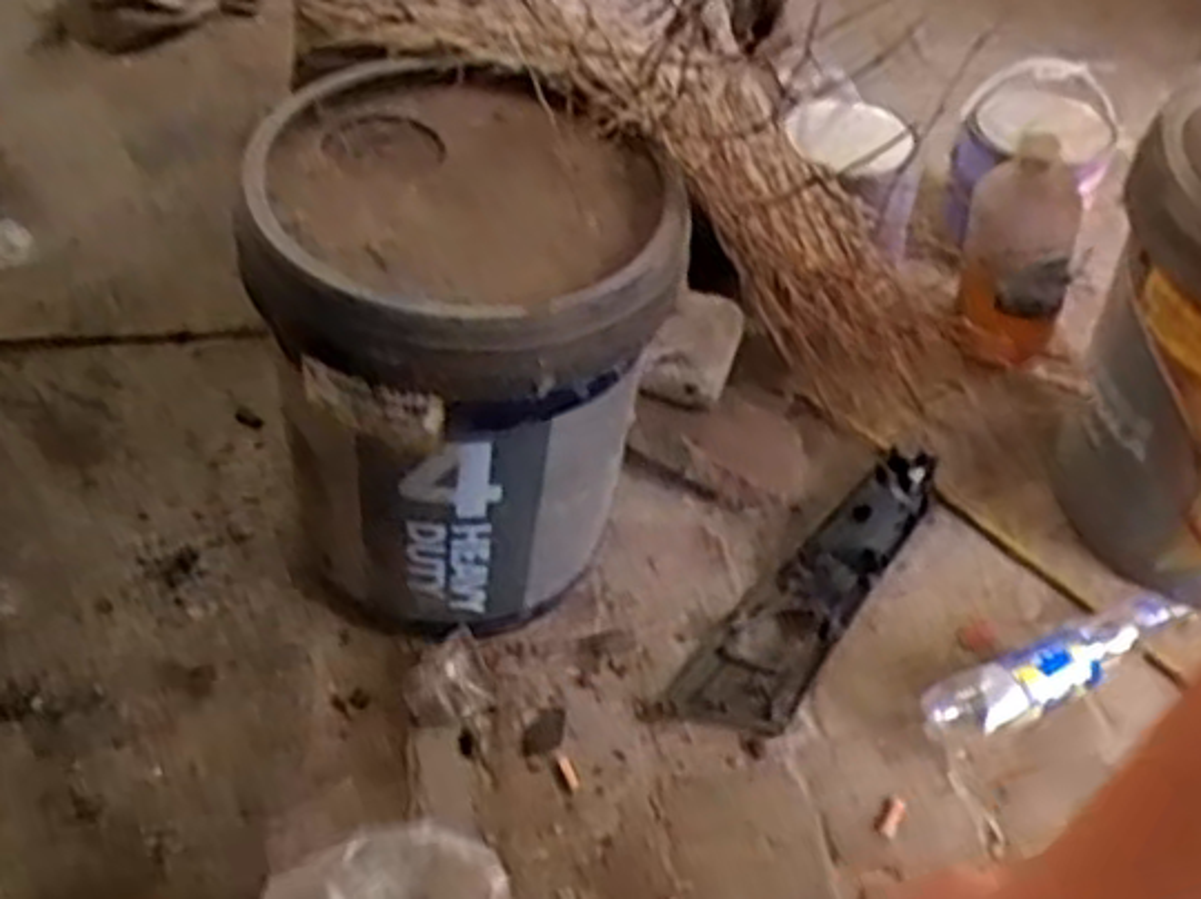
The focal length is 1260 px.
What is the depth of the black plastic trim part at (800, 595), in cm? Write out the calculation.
Opposite edges: (920, 450), (714, 724)
Actual size ≈ 28.9 cm
Size in pixels = sqrt((920 - 714)^2 + (724 - 450)^2) = 343 px
Depth = focal length * actual size / size in pixels = 1260 * 28.9 / 343 = 106.2 cm
